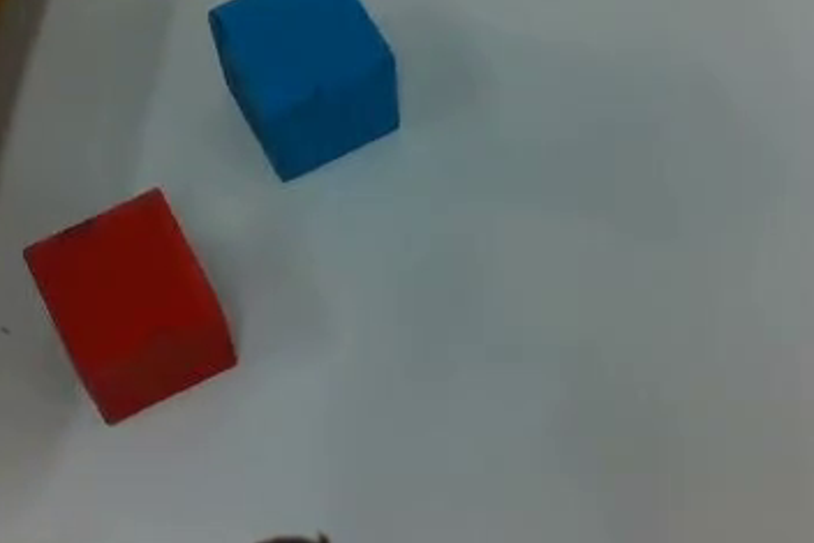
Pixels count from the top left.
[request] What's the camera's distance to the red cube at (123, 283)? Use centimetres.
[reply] 44.4 centimetres
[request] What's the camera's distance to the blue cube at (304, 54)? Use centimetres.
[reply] 47.9 centimetres
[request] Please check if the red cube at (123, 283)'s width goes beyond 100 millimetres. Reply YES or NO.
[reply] NO
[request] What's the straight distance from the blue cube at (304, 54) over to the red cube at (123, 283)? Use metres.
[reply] 0.101 metres
